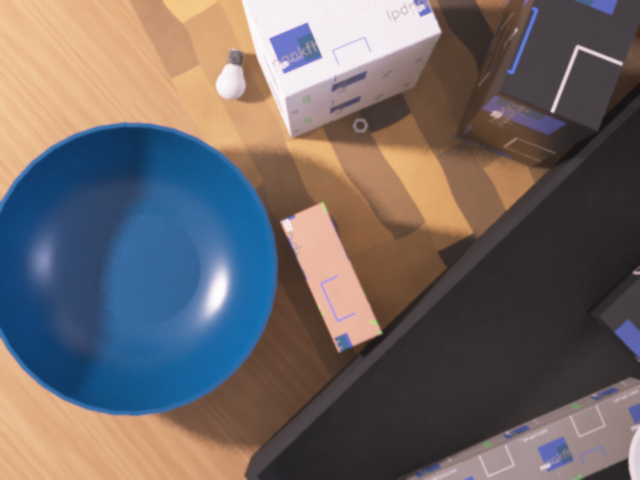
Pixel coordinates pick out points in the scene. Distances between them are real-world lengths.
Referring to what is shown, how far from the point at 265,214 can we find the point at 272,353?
116 mm

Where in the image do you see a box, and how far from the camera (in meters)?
(339, 53), 0.596 meters

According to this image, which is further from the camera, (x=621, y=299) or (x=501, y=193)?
(x=501, y=193)

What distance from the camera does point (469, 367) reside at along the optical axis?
0.757m

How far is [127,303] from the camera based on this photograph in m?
0.757

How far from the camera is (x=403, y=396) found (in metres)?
0.756

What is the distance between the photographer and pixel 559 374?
0.757 metres

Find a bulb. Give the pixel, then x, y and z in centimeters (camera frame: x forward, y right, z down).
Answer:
(232,76), at (74.7, -6.2, -11.6)

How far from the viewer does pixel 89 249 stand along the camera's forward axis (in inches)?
29.82

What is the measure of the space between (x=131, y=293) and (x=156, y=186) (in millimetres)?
79

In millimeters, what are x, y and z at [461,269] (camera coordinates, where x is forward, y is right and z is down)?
(687, 92, 19)

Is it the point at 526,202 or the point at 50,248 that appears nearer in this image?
the point at 526,202

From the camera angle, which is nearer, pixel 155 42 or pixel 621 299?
pixel 621 299

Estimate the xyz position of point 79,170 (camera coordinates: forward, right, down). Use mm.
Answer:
(735, -168, -48)

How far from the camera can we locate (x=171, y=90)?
0.767 m

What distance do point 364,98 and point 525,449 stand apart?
0.263 m

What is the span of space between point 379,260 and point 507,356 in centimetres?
11.5

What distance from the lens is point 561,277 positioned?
75.9 cm

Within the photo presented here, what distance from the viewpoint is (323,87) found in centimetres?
61.3
